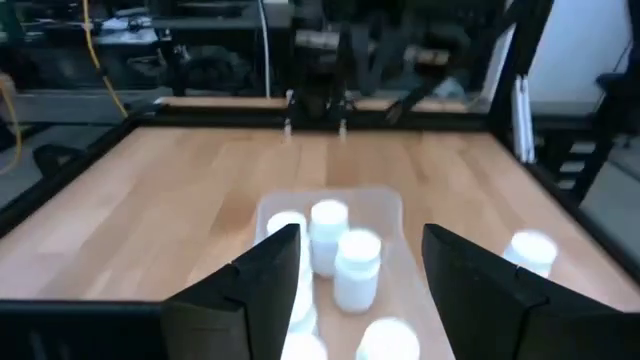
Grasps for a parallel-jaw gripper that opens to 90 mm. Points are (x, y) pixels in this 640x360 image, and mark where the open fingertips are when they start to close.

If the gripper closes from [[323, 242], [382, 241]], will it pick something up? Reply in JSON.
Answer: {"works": false, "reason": "slips"}

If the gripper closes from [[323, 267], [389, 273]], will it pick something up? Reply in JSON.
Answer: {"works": true}

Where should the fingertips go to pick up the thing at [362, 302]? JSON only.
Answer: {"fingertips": [[324, 265], [389, 274]]}

